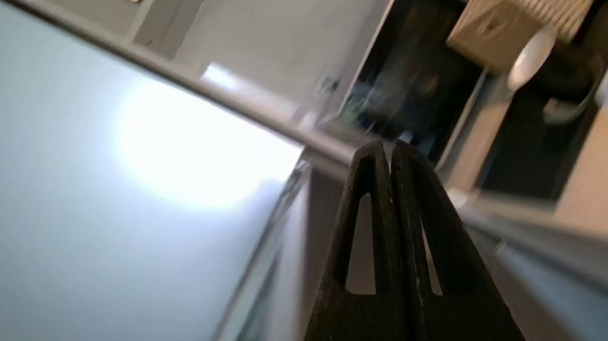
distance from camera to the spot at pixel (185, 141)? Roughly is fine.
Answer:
30 inches
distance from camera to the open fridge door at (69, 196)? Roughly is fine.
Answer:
30 inches
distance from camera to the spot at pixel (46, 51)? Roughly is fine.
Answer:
29 inches
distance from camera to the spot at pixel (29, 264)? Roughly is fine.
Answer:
31 inches
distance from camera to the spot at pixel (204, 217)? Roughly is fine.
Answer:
30 inches
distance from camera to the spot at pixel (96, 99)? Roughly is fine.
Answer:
30 inches
